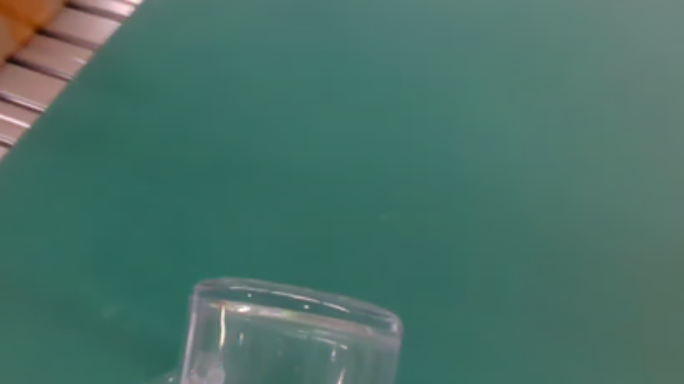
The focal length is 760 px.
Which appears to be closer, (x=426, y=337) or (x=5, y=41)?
(x=426, y=337)

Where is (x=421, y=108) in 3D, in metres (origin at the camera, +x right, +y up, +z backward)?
(0.059, 0.063, -0.582)

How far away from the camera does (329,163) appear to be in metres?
0.552

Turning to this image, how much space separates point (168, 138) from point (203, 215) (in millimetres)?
82

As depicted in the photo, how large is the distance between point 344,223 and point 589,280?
15.9cm

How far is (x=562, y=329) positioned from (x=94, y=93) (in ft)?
1.300

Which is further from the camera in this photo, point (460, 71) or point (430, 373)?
point (460, 71)

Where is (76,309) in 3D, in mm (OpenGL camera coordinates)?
(-175, -77, -484)

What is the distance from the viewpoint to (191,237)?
20.33 inches

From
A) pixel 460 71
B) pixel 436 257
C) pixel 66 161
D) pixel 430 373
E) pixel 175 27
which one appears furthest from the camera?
pixel 175 27

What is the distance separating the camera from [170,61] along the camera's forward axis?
2.054 feet

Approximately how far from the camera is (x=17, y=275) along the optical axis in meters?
0.501

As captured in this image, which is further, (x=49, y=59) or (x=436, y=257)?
(x=49, y=59)

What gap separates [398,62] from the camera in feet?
2.009

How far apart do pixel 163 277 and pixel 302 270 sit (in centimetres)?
9.4

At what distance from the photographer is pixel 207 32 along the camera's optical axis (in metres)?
0.646

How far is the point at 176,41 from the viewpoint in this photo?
64.0 centimetres

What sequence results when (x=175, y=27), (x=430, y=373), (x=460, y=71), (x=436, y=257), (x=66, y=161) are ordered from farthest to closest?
(x=175, y=27)
(x=460, y=71)
(x=66, y=161)
(x=436, y=257)
(x=430, y=373)

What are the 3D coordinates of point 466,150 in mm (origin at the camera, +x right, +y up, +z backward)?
(89, 30, -555)

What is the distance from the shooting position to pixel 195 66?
620mm

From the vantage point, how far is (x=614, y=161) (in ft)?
1.784

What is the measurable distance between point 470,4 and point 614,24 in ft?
0.369

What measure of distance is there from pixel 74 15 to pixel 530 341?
1.572 feet
